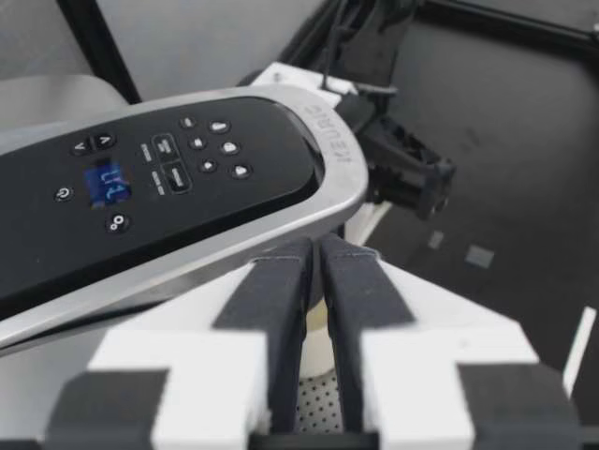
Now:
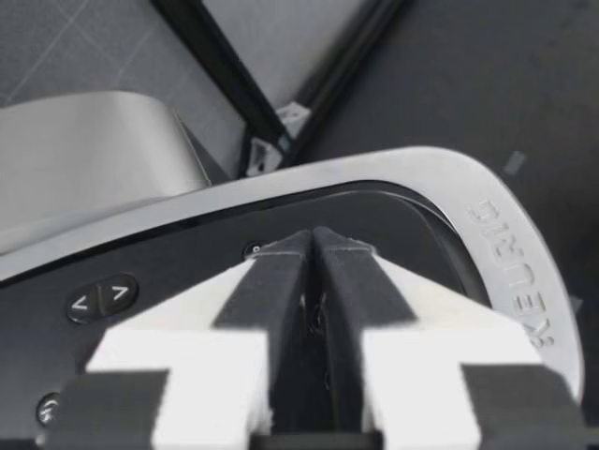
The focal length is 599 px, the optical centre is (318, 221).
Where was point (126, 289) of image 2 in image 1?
[108, 140]
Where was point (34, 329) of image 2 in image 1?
[47, 163]
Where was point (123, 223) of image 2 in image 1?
[103, 116]
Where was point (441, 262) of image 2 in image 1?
[290, 125]
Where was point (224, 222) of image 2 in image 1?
[167, 111]
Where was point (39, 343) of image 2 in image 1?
[51, 169]
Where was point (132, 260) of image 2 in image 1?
[111, 128]
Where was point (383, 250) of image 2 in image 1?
[258, 122]
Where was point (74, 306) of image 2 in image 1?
[75, 149]
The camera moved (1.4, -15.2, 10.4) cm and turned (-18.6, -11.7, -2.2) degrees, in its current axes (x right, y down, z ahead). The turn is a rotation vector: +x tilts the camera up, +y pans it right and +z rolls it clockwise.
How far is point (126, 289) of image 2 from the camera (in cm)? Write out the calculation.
Same point in image 1: (108, 140)
Lens distortion: small
Without the rotation = (108, 140) rotated by (18.6, 11.7, 2.2) degrees = (232, -72)
Parallax in y = -72 - 289 = -361 px
Pixels from centre = -72 - 221 = -293 px
Depth = (focal length * move down - pixels from centre * move ahead) / parallax = (599 * (-15.2) - (-293) * 10.4) / (-361) = (-9104.8 - (-3047.2)) / (-361) = -6057.6 / (-361) = 16.8 cm
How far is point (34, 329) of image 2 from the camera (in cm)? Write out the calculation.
Same point in image 1: (47, 163)
Lens distortion: small
Without the rotation = (47, 163) rotated by (18.6, 11.7, 2.2) degrees = (174, -45)
Parallax in y = -45 - 329 = -374 px
Pixels from centre = -45 - 221 = -266 px
Depth = (focal length * move down - pixels from centre * move ahead) / parallax = (599 * (-15.2) - (-266) * 10.4) / (-374) = (-9104.8 - (-2766.4)) / (-374) = -6338.4 / (-374) = 16.9 cm
